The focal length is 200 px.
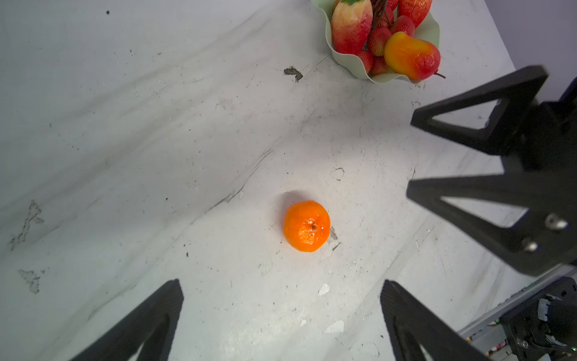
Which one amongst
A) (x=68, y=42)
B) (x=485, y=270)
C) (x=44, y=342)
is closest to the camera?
(x=44, y=342)

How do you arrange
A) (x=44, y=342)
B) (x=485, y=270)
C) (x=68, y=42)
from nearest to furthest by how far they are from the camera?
(x=44, y=342) → (x=68, y=42) → (x=485, y=270)

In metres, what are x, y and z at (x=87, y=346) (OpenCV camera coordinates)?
(-0.200, 0.160, 0.206)

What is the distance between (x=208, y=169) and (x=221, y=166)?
0.70 inches

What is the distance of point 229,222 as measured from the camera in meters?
0.262

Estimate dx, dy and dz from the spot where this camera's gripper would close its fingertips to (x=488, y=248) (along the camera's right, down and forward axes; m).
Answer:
(0.130, -0.009, 0.034)

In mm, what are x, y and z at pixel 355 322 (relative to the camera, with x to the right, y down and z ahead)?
(97, 184, 274)

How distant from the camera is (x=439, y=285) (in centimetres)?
31.8

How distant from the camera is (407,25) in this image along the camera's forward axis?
12.20 inches

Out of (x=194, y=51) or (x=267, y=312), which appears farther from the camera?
(x=194, y=51)

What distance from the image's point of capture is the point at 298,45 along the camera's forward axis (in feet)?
1.135

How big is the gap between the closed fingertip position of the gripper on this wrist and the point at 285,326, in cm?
20.1

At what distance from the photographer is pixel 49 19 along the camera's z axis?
0.850 ft

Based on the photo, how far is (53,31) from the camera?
0.257 meters

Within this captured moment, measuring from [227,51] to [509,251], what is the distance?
367 millimetres

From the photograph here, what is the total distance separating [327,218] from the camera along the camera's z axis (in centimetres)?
25.7

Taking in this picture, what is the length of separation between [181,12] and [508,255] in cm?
44.1

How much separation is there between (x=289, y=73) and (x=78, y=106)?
0.283m

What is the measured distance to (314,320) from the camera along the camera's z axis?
0.262 metres

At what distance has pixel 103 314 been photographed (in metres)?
0.214

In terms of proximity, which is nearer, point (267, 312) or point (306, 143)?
point (267, 312)

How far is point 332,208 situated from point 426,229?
17.1 cm

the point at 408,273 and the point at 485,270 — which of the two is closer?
the point at 408,273

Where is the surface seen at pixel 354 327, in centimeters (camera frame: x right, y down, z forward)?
(9.4, 18.8, 27.2)

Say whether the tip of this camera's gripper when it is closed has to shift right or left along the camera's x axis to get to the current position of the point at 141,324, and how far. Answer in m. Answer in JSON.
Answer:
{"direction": "left", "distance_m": 0.047}

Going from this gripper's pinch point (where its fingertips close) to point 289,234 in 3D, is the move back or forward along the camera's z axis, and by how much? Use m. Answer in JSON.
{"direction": "forward", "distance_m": 0.150}

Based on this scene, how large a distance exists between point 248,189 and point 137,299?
166 mm
